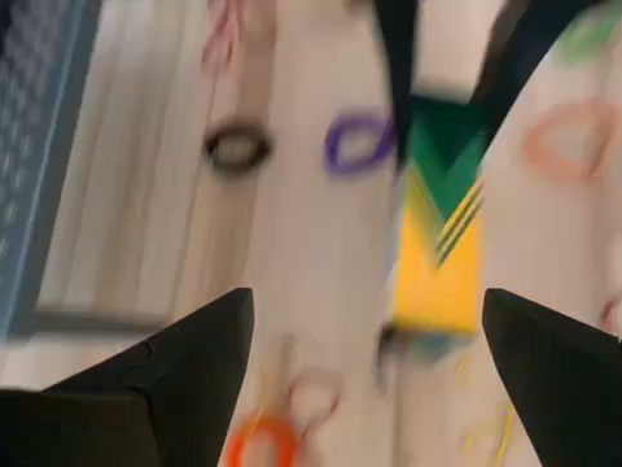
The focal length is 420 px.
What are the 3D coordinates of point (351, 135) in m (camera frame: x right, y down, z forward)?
(0.032, -0.075, 0.320)

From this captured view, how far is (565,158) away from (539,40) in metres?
0.176

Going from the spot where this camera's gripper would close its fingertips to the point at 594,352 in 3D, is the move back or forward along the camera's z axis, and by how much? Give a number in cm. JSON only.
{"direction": "back", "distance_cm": 4.3}

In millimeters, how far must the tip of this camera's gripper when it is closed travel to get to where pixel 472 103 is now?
97

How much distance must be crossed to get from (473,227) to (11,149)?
0.206 metres

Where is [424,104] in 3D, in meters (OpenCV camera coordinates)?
(0.043, -0.049, 0.157)

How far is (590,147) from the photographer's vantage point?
0.945 feet

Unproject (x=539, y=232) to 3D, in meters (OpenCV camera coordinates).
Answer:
(0.158, -0.001, 0.280)

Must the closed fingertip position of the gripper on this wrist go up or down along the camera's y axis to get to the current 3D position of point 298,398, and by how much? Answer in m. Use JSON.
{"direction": "down", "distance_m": 0.091}

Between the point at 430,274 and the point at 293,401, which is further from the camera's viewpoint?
the point at 293,401

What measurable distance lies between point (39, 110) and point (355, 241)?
19.8 centimetres

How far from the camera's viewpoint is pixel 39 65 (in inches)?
8.27

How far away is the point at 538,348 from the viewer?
8.0cm

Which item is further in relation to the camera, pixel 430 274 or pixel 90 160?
pixel 90 160

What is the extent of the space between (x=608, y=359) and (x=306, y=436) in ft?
0.807

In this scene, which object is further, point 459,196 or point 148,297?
point 148,297

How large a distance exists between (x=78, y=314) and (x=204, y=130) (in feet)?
0.556

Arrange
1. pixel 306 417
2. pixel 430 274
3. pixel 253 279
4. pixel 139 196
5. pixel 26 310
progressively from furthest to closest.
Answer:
pixel 139 196 > pixel 253 279 > pixel 306 417 > pixel 26 310 > pixel 430 274

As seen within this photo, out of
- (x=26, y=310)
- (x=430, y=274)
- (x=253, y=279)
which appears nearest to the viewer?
(x=430, y=274)

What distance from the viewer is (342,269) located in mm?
298

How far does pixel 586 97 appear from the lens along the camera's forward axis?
0.974ft

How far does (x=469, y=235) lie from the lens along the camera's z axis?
0.138m

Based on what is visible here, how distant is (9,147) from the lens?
201 mm

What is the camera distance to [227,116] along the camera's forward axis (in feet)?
1.128

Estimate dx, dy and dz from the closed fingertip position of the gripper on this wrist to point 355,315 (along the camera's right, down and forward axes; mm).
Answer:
(15, 37, 180)

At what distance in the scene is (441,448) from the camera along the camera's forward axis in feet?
0.851

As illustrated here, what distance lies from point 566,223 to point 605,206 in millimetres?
29
